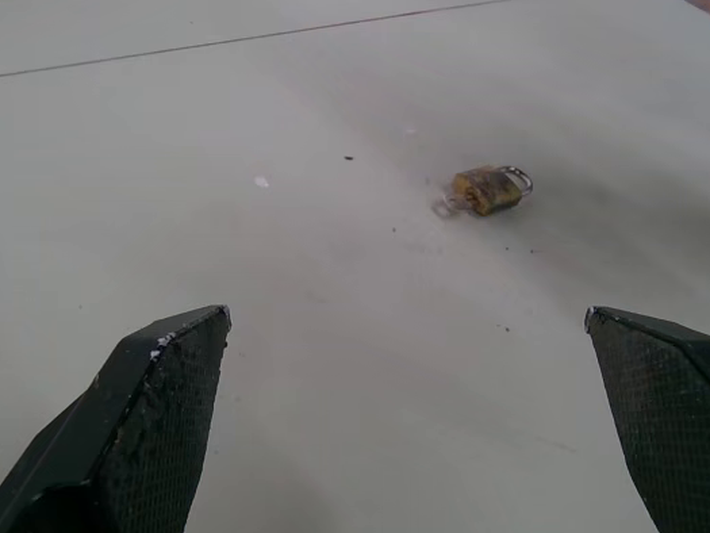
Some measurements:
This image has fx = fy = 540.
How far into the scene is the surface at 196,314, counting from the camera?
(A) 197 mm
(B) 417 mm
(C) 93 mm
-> C
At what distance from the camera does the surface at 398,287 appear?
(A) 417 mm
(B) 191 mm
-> B
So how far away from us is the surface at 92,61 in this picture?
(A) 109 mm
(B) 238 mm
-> B
